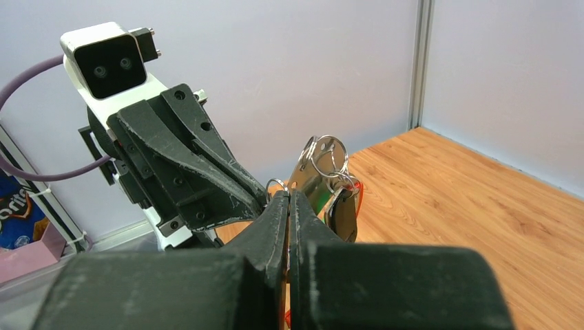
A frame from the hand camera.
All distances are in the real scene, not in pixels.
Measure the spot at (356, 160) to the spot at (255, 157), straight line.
Close to 0.286 m.

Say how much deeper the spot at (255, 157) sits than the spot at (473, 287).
0.769 m behind.

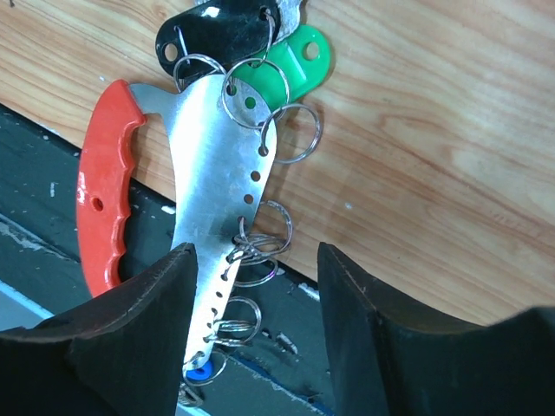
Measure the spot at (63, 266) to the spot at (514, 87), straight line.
Close to 0.227 m.

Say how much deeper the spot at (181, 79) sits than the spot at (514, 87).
0.022 m behind.

